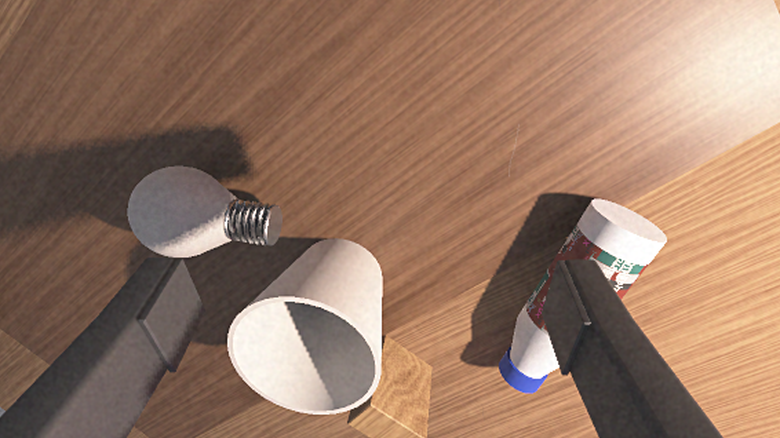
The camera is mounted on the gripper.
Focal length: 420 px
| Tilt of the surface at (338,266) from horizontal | 81 deg |
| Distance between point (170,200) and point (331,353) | 13.5cm |
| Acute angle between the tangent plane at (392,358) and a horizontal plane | 90 deg |
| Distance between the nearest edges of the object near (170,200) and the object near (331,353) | 1.7cm |
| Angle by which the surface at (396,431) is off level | 1 deg |
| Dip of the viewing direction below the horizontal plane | 62 deg |
